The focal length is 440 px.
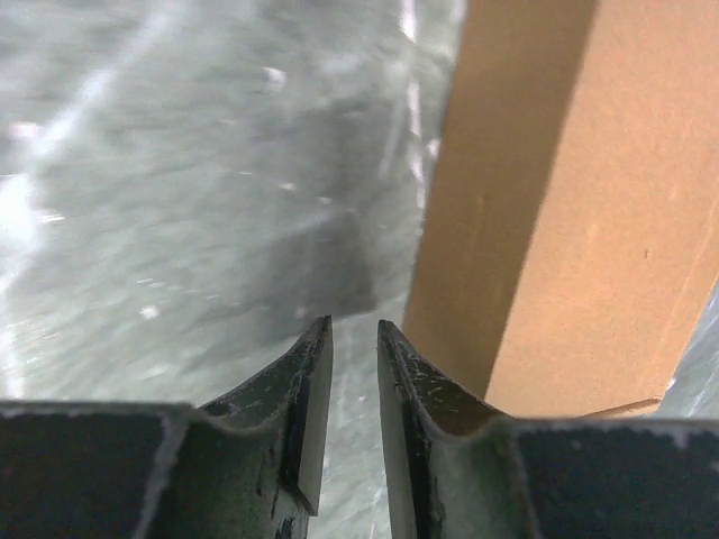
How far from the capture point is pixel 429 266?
5.99 inches

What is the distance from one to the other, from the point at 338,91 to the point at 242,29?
30 millimetres

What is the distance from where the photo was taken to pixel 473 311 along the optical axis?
5.08 inches

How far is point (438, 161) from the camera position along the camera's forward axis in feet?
0.480

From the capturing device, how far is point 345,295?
0.155 meters

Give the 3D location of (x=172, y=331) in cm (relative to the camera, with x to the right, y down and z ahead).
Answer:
(-5.7, 1.8, 13.5)

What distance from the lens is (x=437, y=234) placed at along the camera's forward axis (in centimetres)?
14.7

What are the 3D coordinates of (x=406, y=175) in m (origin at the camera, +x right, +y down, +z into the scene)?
(0.016, -0.032, 0.145)

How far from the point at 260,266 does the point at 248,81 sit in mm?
54

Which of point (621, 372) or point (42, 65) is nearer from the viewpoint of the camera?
point (42, 65)

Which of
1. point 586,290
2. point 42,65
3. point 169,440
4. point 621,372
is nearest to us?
point 169,440

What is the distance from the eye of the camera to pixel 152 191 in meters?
0.117

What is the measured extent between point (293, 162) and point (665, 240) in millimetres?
113

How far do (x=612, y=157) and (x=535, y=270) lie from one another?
3.3 centimetres

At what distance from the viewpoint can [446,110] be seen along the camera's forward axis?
0.462ft

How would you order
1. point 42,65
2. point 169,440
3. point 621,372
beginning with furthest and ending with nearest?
1. point 621,372
2. point 42,65
3. point 169,440

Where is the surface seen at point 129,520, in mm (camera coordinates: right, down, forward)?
(-16, 18, 31)

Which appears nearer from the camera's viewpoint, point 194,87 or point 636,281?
point 194,87

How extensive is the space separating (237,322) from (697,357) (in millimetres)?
291

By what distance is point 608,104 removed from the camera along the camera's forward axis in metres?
0.102

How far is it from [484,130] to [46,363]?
0.141 meters

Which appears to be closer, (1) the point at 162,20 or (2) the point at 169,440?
(2) the point at 169,440

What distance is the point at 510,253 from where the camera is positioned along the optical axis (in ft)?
0.377
